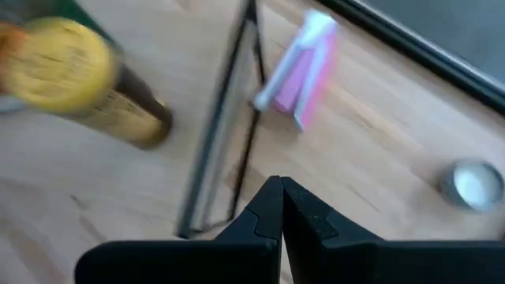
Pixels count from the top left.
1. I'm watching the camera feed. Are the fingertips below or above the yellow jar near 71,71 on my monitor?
below
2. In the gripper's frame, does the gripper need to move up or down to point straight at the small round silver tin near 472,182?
down
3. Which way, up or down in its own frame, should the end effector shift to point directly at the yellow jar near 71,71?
up
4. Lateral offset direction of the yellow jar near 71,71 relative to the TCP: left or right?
left
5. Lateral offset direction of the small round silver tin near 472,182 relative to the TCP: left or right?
right
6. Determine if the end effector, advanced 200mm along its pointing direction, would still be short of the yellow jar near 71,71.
no
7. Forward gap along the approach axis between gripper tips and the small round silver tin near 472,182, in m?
approximately 0.180m
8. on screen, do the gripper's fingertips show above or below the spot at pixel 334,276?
above
